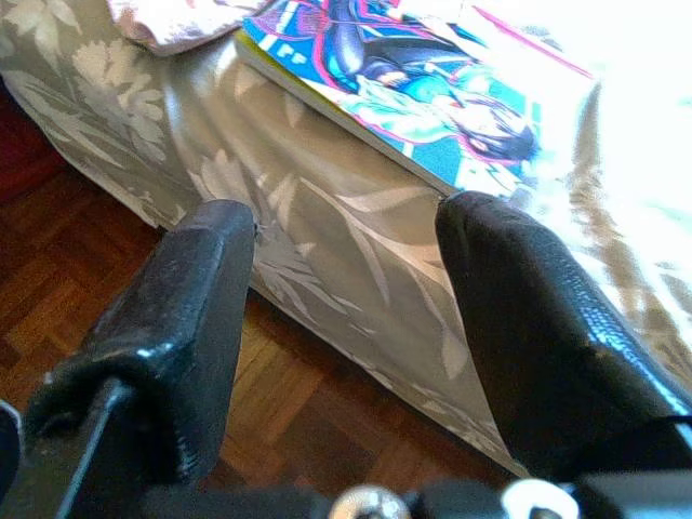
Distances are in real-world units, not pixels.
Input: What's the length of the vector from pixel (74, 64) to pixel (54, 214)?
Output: 0.502 m
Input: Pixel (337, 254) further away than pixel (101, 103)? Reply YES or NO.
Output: NO
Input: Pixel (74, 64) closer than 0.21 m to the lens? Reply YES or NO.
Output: NO
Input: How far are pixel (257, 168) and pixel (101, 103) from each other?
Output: 0.156 m
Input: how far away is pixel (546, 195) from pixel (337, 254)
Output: 0.139 m
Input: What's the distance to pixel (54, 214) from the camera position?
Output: 0.742 m
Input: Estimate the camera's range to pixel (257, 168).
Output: 0.297 m
